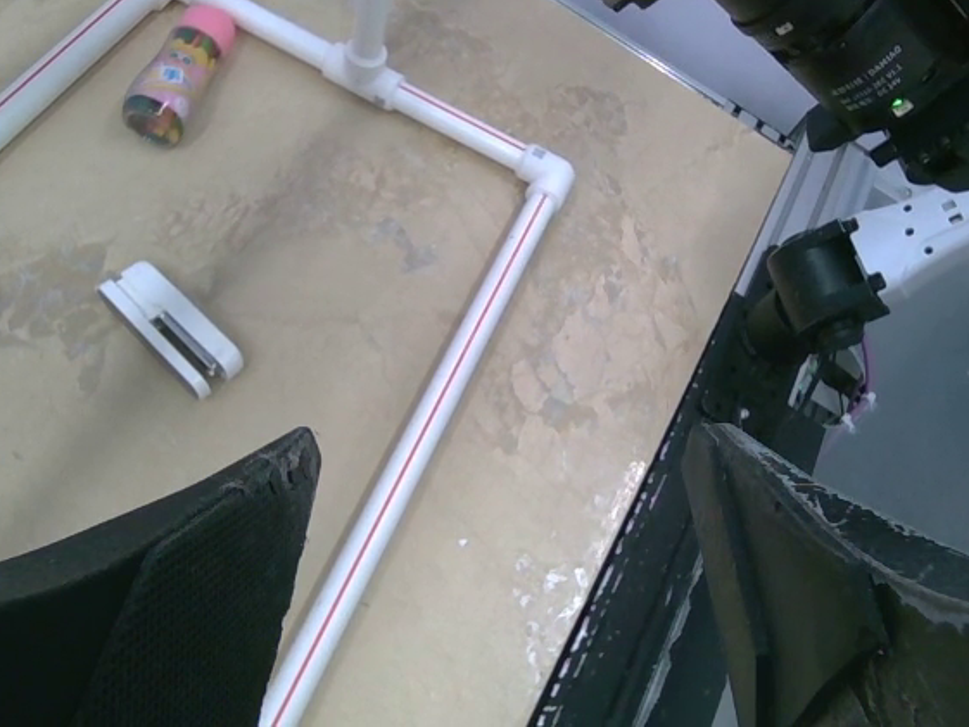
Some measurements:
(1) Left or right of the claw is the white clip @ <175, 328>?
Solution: Left.
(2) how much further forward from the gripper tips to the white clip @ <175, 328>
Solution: 25.2 cm.
